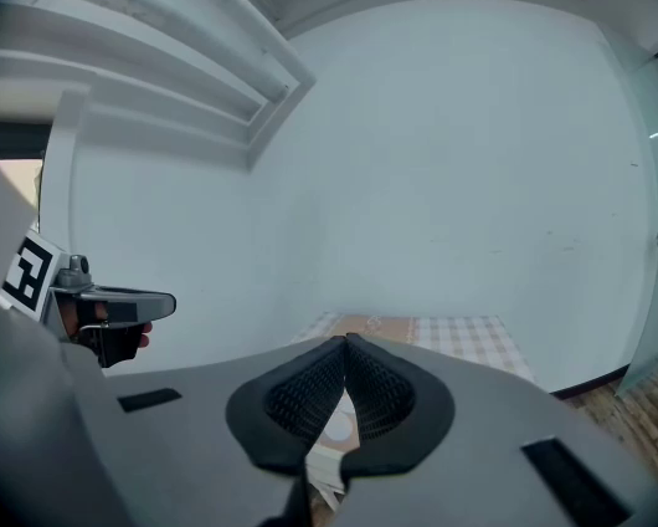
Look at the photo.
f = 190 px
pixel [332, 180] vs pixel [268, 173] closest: pixel [332, 180]
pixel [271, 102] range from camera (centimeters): 92.6
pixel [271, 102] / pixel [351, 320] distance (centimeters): 133.5
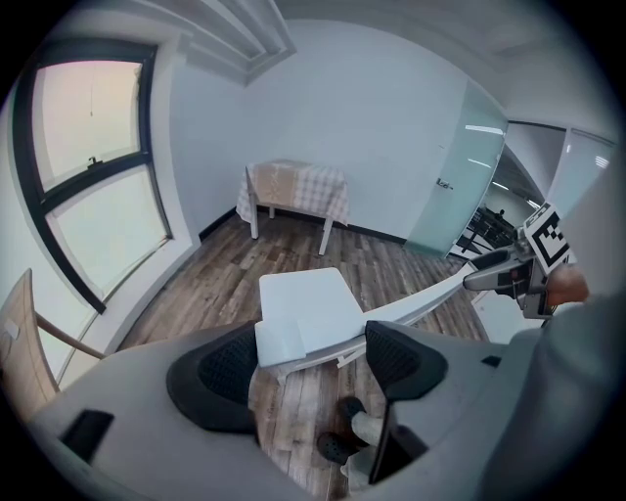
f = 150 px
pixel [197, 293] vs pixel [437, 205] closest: pixel [197, 293]
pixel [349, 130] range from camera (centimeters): 129.3
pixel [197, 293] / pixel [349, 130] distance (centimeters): 204.3
